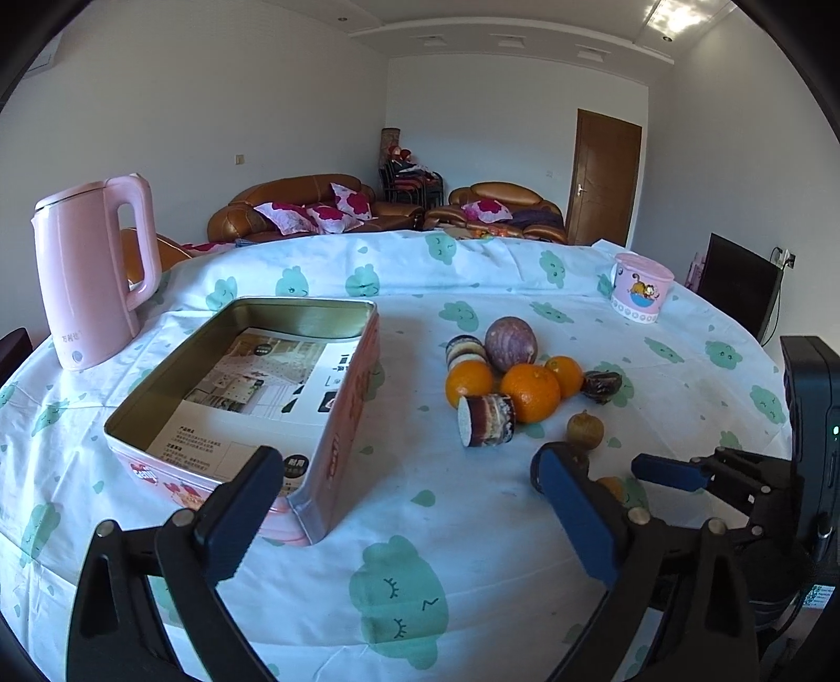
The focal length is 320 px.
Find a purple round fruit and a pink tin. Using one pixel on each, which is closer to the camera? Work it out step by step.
Purple round fruit: pixel (508, 342), depth: about 24.8 cm
Pink tin: pixel (643, 283), depth: about 36.0 cm
Depths: 24.8 < 36.0
Closer to the camera: purple round fruit
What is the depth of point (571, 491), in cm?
8.2
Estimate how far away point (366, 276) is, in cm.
39.9
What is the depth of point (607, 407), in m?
0.236
